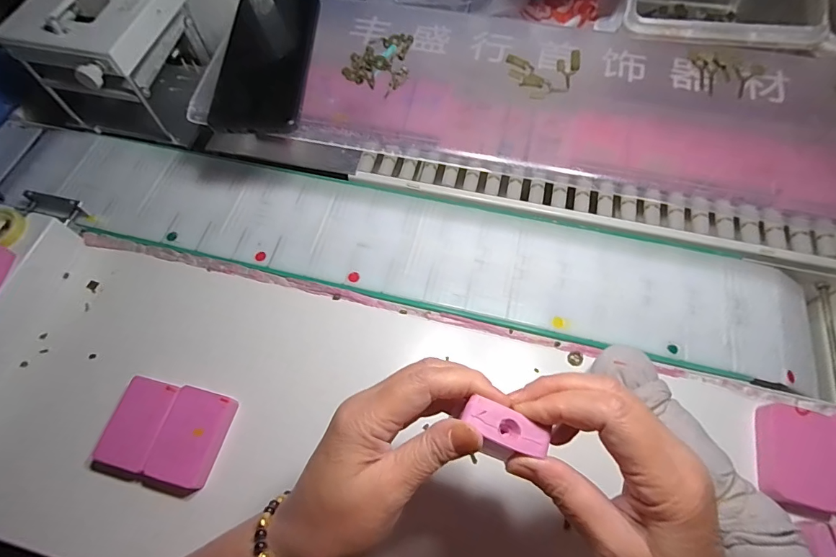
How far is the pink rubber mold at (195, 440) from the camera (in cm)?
33.9
